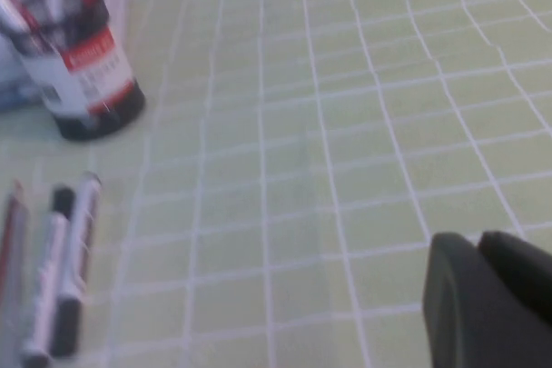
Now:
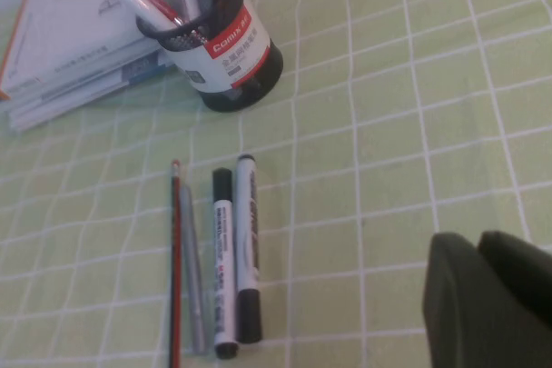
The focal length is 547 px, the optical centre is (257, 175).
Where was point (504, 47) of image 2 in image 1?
[337, 101]
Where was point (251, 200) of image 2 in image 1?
[90, 216]
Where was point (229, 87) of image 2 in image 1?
[85, 111]
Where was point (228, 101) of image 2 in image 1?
[83, 128]
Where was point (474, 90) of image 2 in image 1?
[310, 132]
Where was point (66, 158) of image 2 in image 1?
out of view
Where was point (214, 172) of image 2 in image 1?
[56, 190]
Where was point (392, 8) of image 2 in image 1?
[249, 68]
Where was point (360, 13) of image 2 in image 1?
[222, 70]
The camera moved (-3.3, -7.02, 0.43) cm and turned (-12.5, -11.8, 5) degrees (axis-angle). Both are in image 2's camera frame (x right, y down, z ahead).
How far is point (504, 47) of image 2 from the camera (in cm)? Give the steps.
In image 1: (337, 101)
Lens distortion: small
Without the rotation = (337, 101) rotated by (12.5, 11.8, -5) degrees = (453, -47)
Shift in y = -47 - 47 = -94 px
Pixels from centre = -47 - 175 = -222 px
Depth = (focal length · move down - pixels from centre · move ahead) / shift = (547 · (-7.02) - (-222) · 0.43) / (-94) = (-3839.94 - (-95.46)) / (-94) = -3744.48 / (-94) = 39.8 cm
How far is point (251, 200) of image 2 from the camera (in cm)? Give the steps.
In image 1: (90, 216)
Lens distortion: small
Without the rotation = (90, 216) rotated by (12.5, 11.8, -5) degrees = (206, 106)
Shift in y = 106 - 200 = -94 px
Pixels from centre = 106 - 175 = -69 px
Depth = (focal length · move down - pixels from centre · move ahead) / shift = (547 · (-7.02) - (-69) · 0.43) / (-94) = (-3839.94 - (-29.67)) / (-94) = -3810.27 / (-94) = 40.5 cm
